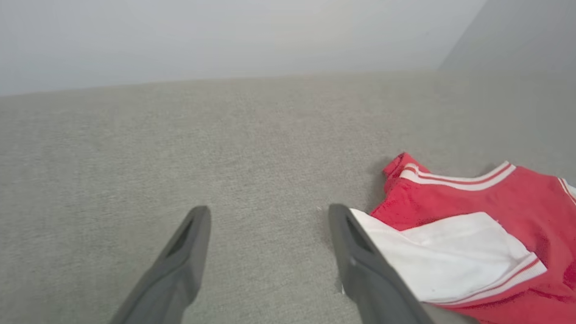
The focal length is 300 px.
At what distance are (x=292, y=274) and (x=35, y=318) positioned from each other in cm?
18.9

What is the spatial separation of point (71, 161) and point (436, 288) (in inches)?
13.15

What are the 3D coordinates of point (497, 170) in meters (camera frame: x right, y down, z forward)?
(0.244, 0.010, 0.353)

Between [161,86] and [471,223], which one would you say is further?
[161,86]

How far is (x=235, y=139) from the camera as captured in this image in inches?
12.42

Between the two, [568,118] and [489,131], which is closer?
[489,131]

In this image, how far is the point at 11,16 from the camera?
1.151ft

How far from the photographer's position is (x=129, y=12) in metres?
0.403

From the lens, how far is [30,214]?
0.233 metres

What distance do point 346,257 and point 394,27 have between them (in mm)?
632

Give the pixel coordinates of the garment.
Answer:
(524, 239)

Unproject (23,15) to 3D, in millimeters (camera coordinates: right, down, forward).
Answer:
(-343, -191, 356)

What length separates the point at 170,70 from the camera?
498 millimetres

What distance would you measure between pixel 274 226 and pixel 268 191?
36 millimetres

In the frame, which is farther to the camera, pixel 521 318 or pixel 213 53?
pixel 213 53

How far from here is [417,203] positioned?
0.278 m

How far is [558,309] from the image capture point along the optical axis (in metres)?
0.221

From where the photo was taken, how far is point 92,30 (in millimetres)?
403
